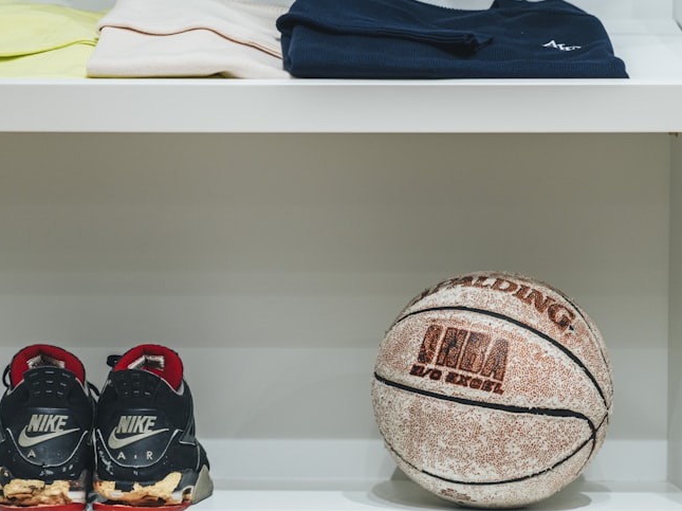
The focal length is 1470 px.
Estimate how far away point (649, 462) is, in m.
1.68
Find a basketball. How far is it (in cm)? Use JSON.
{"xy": [493, 390], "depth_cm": 141.2}
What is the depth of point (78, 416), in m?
1.49
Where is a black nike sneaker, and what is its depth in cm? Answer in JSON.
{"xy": [147, 438], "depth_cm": 146.5}
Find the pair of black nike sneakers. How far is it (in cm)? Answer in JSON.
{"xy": [97, 437], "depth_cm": 149.1}
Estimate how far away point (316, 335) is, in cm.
168.2
